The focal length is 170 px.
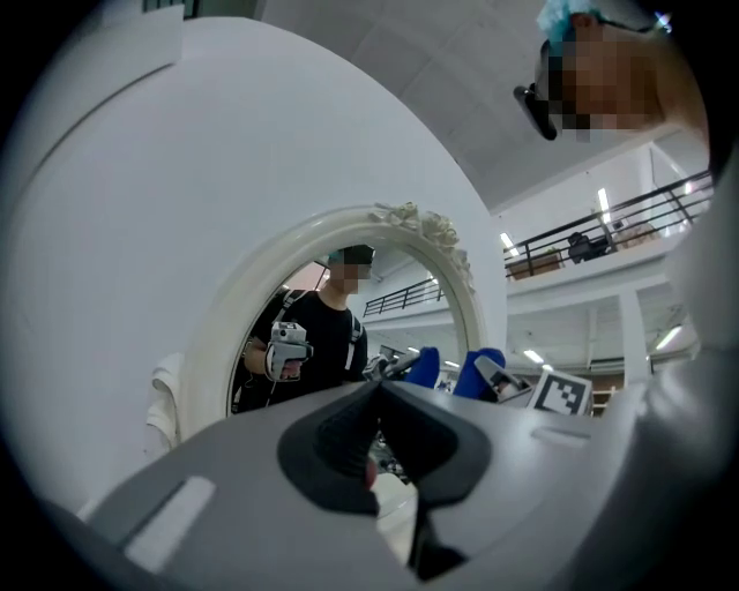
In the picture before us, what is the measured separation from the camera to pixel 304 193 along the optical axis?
0.272m

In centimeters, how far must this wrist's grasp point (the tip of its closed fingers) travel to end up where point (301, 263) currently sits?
17.7

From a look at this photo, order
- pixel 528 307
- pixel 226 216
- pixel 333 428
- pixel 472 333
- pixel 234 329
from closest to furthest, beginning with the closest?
pixel 333 428
pixel 234 329
pixel 226 216
pixel 472 333
pixel 528 307

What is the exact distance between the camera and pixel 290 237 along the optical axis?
8.01 inches

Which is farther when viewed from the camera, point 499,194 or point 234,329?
point 499,194

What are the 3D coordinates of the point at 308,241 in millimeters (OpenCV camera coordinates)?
(-84, -70, 216)

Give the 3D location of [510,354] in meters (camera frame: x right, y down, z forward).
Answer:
(3.441, 1.488, 3.580)

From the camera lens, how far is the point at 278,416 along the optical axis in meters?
0.061

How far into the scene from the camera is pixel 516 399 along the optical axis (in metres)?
0.166

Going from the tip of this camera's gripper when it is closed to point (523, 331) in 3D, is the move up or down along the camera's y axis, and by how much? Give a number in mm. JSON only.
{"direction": "down", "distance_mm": 699}

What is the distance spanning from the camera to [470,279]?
37.1 cm

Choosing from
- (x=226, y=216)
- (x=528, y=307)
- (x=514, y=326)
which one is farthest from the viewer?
(x=514, y=326)

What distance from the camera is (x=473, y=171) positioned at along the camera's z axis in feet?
9.290

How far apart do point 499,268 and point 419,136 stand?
667mm

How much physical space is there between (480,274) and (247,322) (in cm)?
63.9

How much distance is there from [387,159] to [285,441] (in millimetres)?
570

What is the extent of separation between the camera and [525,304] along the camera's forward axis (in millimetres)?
1889

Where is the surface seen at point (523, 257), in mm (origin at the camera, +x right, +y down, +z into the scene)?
(2453, -614, 2300)

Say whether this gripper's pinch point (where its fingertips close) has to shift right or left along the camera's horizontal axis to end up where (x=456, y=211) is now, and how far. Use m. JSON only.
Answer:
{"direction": "right", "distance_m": 0.283}

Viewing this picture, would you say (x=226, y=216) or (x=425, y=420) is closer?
(x=425, y=420)

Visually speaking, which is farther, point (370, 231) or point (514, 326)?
point (514, 326)

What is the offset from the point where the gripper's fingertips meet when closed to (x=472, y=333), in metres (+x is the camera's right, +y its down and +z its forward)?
(0.225, 0.034, 0.262)

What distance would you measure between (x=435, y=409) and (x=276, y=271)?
0.204 m

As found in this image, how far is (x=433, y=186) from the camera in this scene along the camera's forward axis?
1.641ft

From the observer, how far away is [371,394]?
3.85 inches

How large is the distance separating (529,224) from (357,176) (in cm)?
413.4

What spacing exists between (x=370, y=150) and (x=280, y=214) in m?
0.332
